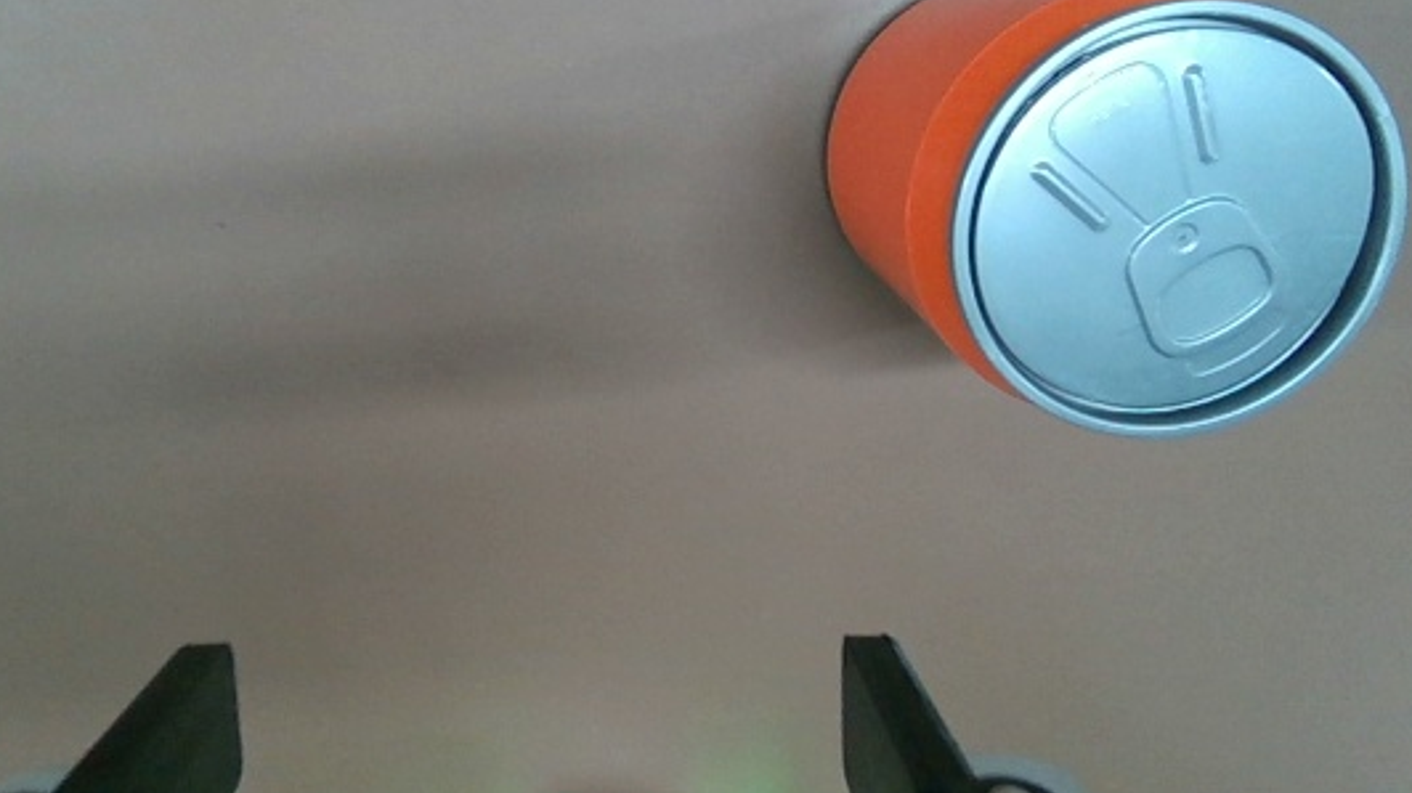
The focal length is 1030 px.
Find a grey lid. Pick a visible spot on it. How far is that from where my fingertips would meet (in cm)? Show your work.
Where the fingertips would meet: pixel (541, 653), depth: about 16.4 cm
Grey lid: pixel (1182, 194), depth: about 37.1 cm
Forward = object depth - fingertip depth = 37.1 - 16.4 = 20.7 cm
Right of the fingertips: about 21.9 cm
Down from the fingertips: about -9.1 cm
Total distance = sqrt(forward^2 + right^2 + down^2) = sqrt(20.7^2 + 21.9^2 + (-9.1)^2) = 31.5 cm
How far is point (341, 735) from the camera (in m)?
0.685
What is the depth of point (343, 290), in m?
0.599
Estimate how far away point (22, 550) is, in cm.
64.9
